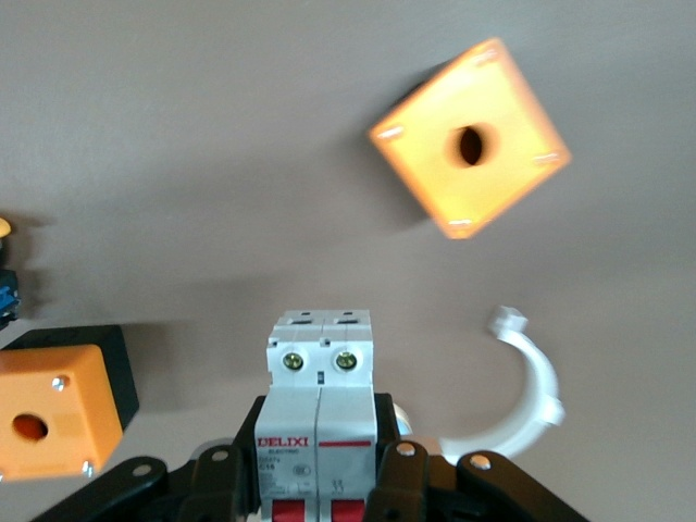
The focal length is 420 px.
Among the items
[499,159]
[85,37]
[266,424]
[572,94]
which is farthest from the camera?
[572,94]

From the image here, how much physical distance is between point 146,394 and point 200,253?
0.13m

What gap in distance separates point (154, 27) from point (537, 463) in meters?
0.45

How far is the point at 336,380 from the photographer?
0.14 meters

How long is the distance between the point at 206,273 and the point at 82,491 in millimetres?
212

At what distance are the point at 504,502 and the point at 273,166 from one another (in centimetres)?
23.9

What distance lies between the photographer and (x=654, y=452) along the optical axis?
1.229 feet

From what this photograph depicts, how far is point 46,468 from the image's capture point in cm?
27.0

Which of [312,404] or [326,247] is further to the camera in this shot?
[326,247]

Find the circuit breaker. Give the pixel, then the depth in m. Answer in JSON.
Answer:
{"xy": [321, 404], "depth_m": 0.133}

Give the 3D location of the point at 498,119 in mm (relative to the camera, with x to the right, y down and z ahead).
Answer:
(77, -75, 218)

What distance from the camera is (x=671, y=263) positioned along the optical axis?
0.32 meters

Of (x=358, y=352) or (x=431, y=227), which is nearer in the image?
(x=358, y=352)

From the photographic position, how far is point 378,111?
27.4 centimetres

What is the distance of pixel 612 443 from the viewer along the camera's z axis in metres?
0.37

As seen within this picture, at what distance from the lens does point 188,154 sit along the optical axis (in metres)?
0.28

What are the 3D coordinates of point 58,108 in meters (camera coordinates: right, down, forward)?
(-0.186, -0.098, 0.265)

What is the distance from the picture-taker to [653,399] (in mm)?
356
